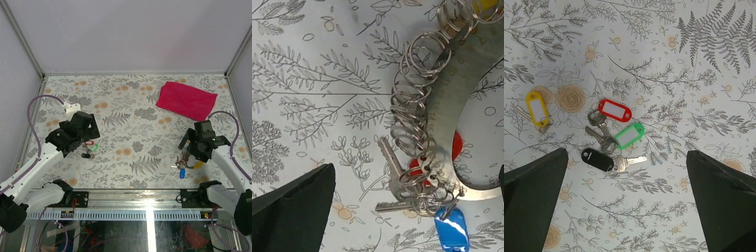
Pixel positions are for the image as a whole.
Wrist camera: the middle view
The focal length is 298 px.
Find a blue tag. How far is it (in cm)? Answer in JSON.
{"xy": [451, 229], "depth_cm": 21.8}
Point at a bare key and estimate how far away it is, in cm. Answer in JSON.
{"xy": [395, 176], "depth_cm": 21.2}
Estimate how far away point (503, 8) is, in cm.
14.0
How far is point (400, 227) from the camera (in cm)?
23.7
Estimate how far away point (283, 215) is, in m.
0.09
